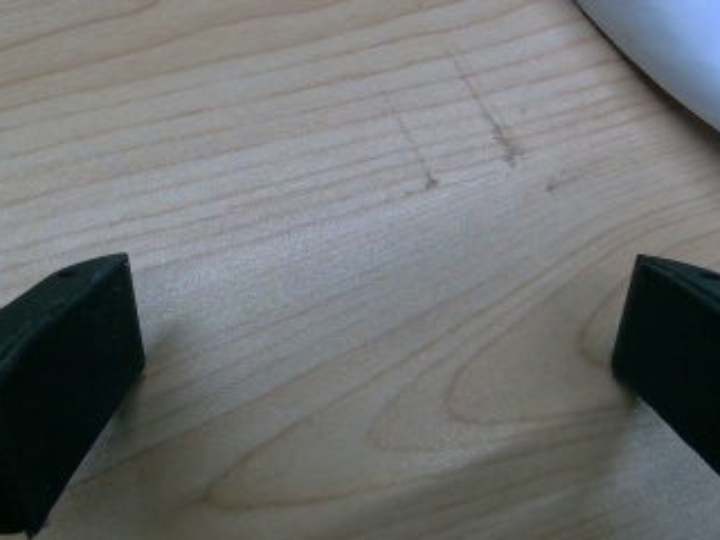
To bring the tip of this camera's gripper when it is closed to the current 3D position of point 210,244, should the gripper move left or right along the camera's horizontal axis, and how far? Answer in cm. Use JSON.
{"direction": "left", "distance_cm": 3.7}

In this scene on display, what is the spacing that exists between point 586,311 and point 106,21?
5.64 inches

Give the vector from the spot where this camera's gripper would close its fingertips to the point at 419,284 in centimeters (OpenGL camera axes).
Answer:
(0.8, -0.1, 0.8)

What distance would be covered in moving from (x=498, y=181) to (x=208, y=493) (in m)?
0.090

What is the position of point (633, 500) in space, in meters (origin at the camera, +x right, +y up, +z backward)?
(0.049, -0.041, -0.089)

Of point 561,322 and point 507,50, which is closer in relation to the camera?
point 561,322

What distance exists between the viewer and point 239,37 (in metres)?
0.131

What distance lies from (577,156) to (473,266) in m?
0.041

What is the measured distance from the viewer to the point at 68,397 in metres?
0.065

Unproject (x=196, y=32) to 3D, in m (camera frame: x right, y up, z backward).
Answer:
(-0.045, 0.065, -0.131)

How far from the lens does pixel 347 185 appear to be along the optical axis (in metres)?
0.113

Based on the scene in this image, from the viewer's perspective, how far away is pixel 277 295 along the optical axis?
0.101 meters

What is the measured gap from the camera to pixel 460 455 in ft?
0.297

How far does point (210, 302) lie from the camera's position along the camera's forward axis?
3.94 inches

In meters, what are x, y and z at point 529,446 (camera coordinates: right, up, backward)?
(0.031, -0.033, -0.092)

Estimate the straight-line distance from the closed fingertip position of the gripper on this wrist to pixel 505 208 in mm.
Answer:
32

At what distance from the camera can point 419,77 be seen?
128mm

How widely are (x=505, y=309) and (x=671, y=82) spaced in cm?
7.2

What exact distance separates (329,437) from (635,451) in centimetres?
5.7

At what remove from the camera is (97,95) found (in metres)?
0.121

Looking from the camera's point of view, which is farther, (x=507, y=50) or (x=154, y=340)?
(x=507, y=50)

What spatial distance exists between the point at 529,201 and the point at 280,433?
0.244 feet

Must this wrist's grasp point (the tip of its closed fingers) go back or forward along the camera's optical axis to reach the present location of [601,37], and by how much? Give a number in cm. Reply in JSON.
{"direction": "forward", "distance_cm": 2.4}

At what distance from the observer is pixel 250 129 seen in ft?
0.389
